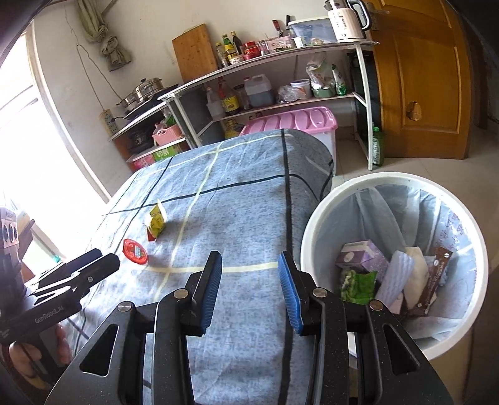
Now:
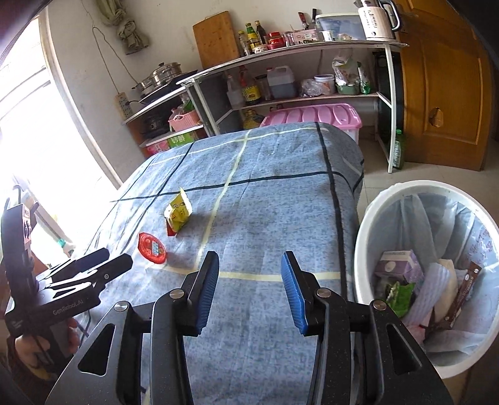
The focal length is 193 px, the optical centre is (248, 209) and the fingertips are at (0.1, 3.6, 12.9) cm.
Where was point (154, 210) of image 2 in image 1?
[138, 220]
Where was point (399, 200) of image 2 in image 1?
[355, 194]
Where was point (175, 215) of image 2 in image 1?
[153, 223]
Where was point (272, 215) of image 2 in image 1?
[232, 217]
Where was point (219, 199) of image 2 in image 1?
[191, 206]
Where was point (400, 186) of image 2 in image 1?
[354, 180]
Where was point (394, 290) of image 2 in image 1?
[349, 278]
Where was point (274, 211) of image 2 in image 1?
[234, 213]
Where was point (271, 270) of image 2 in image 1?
[229, 263]
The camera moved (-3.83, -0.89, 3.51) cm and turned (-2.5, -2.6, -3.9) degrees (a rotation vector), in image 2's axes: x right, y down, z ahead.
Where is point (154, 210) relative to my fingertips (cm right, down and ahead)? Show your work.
In image 1: (138, 220)
Lens distortion: too large to triangulate
Depth by eye ≈ 32.9 cm
Right of the camera ≈ -17.4 cm
Down from the camera ≈ 0.1 cm
From the fingertips = (right, down, depth) − fingertips = (-17.4, 0.1, 32.9) − (0.1, 3.6, 12.9) = (-17.5, -3.5, 20.0) cm
Between the fingers? no
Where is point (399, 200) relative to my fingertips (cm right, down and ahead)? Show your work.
In image 1: (355, 194)
Lens distortion: too large to triangulate
Depth by eye ≈ 19.1 cm
Right of the camera ≈ 19.6 cm
Down from the camera ≈ -1.2 cm
From the fingertips = (right, down, depth) − fingertips = (19.6, -1.2, 19.1) − (0.1, 3.6, 12.9) = (19.5, -4.8, 6.2) cm
Between the fingers? no
